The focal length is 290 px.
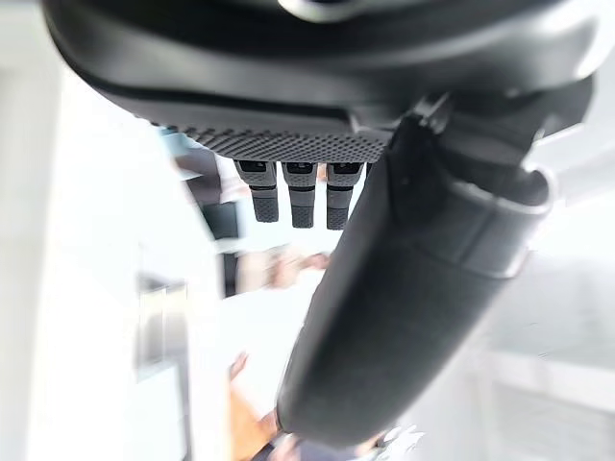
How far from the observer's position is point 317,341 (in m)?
0.07

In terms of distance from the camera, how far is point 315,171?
12.4 cm

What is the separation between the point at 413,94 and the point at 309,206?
12.8 centimetres

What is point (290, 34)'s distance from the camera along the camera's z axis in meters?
0.04

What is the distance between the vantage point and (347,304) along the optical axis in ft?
0.19

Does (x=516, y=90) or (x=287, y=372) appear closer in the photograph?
(x=516, y=90)

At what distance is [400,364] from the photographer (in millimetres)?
63

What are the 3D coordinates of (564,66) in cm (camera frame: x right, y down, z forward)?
(3.4, -2.5, 4.0)

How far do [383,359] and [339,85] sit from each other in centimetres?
5.4

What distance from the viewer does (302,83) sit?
44 millimetres

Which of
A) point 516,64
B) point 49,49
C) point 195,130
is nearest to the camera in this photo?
point 516,64

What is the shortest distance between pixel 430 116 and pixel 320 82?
19 mm

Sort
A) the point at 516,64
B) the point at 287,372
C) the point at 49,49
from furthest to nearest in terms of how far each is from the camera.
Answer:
1. the point at 49,49
2. the point at 287,372
3. the point at 516,64

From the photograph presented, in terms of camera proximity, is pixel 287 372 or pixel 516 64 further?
pixel 287 372

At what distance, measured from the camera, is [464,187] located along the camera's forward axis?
0.05 m

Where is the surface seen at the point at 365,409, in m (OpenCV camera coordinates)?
(0.011, 0.041, 0.072)

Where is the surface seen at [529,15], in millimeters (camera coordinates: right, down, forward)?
(26, -28, 35)

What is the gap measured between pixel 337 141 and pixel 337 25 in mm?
30

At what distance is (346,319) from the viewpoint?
60 mm

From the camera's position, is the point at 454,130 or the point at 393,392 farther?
the point at 393,392

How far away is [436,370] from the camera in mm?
62

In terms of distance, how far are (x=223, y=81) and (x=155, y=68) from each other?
1.0 cm
